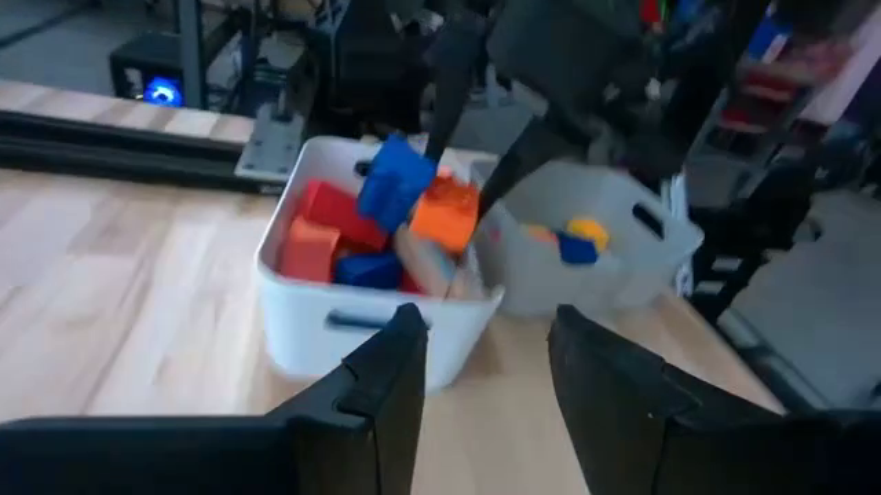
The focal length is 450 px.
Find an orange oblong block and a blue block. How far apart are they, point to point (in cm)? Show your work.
Orange oblong block: pixel (445, 213), depth ≈ 23.8 cm
Blue block: pixel (402, 173), depth ≈ 23.5 cm
Offset in the image plane ≈ 3.1 cm
Depth offset = 23.8 - 23.5 = 0.3 cm
Distance = sqrt(offset in the image plane^2 + depth offset^2) = sqrt(3.1^2 + 0.3^2) = 3.1 cm
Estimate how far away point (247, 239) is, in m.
0.37
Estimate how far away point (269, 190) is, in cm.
42.5
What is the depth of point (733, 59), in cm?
43.0
